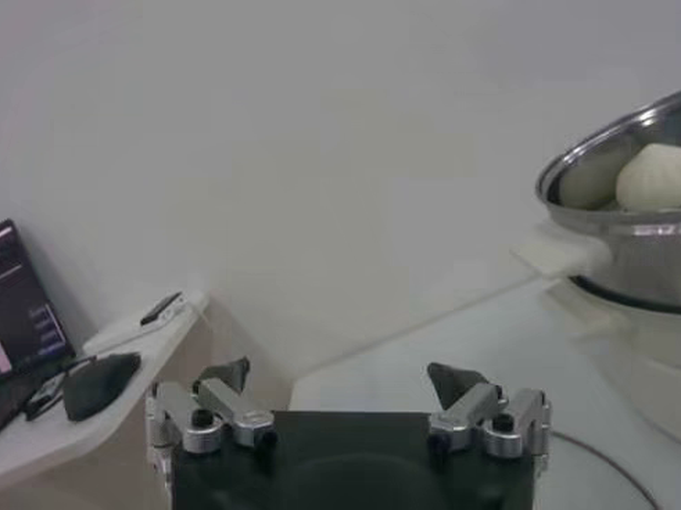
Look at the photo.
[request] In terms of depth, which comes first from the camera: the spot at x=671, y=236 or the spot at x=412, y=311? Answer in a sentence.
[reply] Depth-wise, of the spot at x=671, y=236 and the spot at x=412, y=311, the nearer is the spot at x=671, y=236.
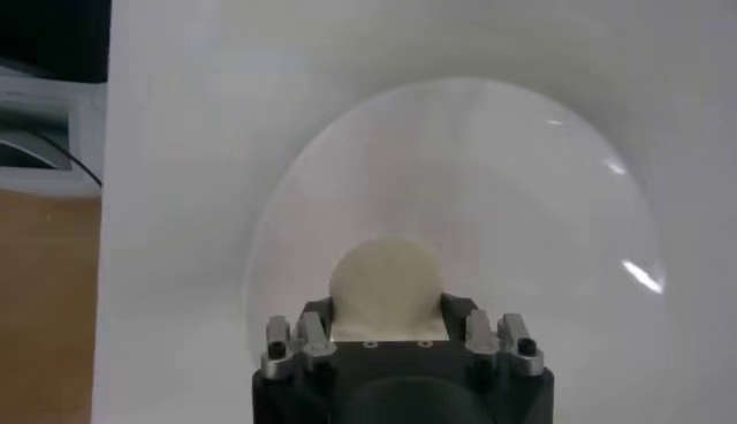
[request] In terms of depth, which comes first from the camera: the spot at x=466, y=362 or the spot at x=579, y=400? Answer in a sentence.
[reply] Depth-wise, of the spot at x=466, y=362 and the spot at x=579, y=400, the nearer is the spot at x=466, y=362.
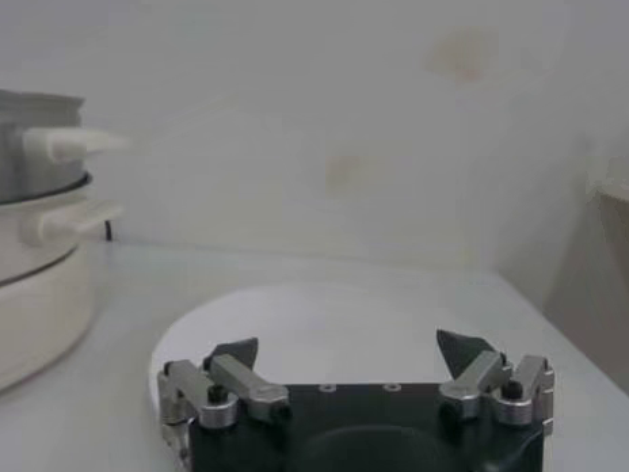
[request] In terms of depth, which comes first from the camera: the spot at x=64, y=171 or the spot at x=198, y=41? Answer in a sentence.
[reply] Depth-wise, of the spot at x=64, y=171 and the spot at x=198, y=41, the nearer is the spot at x=64, y=171.
